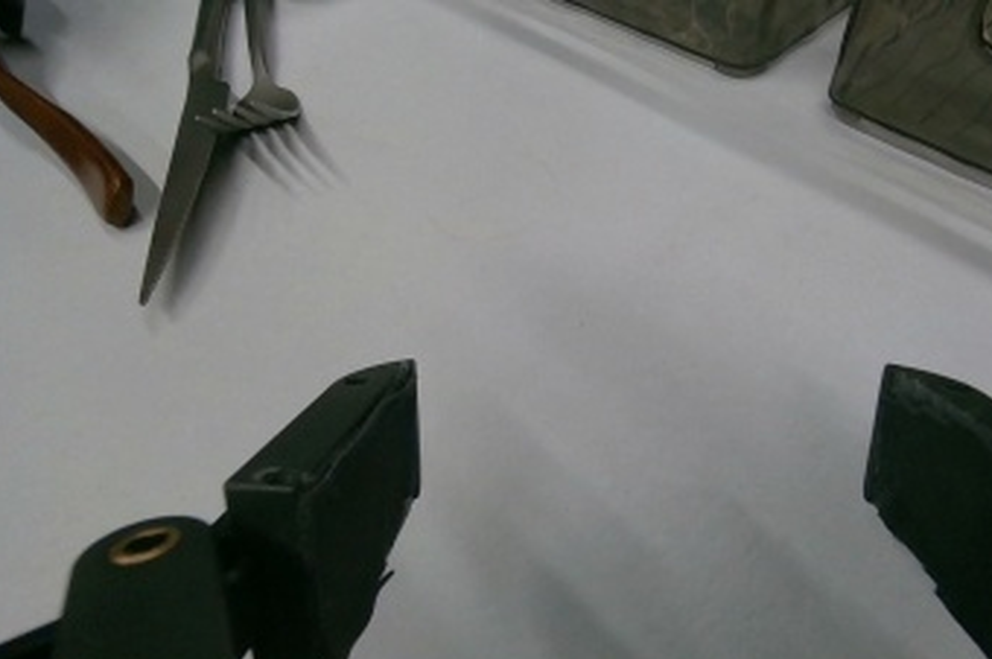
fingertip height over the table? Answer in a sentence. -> The tool tip's height over the table is 2.6 centimetres.
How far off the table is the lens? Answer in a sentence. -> The camera is 12.1 centimetres above the table.
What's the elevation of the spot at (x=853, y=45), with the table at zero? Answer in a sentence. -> Relative to the table, the height of the spot at (x=853, y=45) is 2.2 centimetres.
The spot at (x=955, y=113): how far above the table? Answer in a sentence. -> Measured up from the table, the spot at (x=955, y=113) is at 1.6 centimetres.
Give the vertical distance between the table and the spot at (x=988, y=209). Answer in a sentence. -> Relative to the table, the height of the spot at (x=988, y=209) is 0.0 centimetres.
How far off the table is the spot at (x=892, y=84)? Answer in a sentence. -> Relative to the table, the height of the spot at (x=892, y=84) is 1.7 centimetres.
